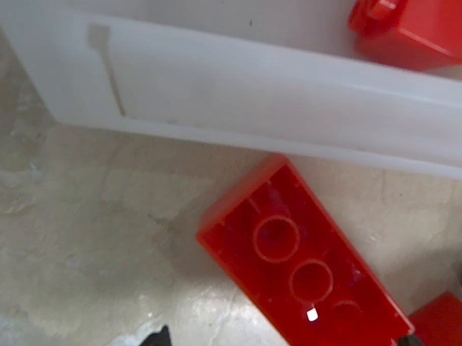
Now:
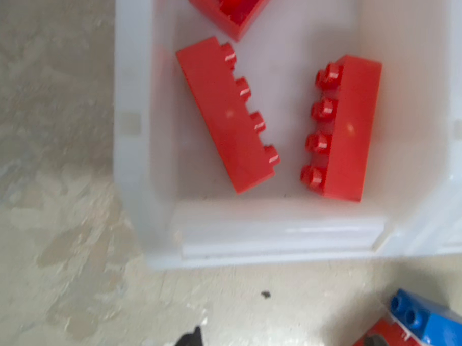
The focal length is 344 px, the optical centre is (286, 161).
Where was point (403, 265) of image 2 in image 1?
out of view
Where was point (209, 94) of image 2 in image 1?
out of view
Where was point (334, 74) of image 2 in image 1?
out of view
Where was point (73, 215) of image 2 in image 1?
out of view
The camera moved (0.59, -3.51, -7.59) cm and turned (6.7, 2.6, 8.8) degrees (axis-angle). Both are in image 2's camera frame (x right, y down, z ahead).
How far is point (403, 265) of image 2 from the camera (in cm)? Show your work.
Same point in image 1: out of view, so can't triangulate
Depth ≈ 20.5 cm
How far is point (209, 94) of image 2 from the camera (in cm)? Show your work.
Same point in image 1: out of view, so can't triangulate
Depth ≈ 15.0 cm
